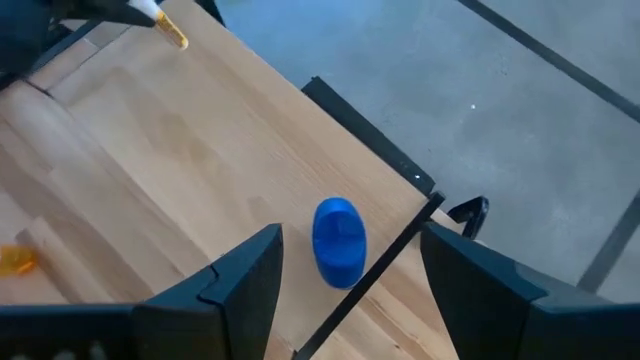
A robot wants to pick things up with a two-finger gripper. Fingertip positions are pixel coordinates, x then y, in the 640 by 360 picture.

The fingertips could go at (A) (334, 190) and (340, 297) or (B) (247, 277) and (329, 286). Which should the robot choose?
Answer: A

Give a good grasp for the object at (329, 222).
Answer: [[300, 242], [375, 241]]

